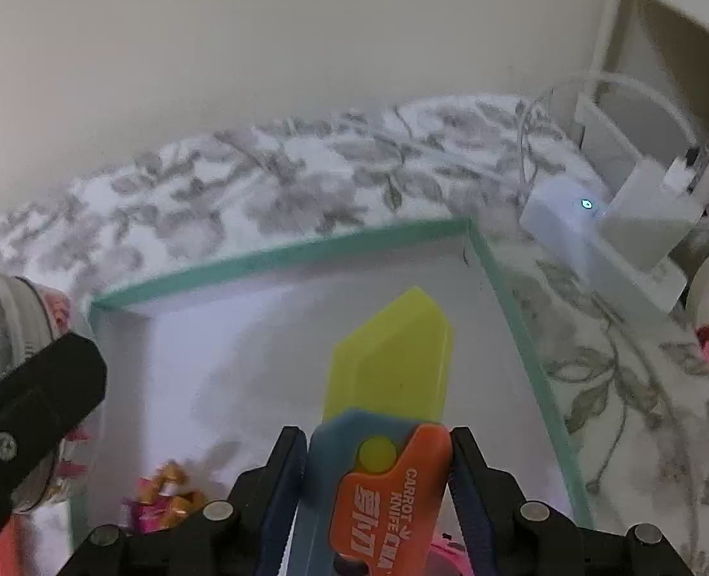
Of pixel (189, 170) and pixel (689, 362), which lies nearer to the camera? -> Pixel (689, 362).
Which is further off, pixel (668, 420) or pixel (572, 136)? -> Pixel (572, 136).
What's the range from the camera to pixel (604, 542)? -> 2.3 in.
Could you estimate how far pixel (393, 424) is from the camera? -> 3.9 in.
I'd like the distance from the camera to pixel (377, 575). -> 3.3 in.
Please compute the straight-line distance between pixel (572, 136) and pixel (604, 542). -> 18.7 in.
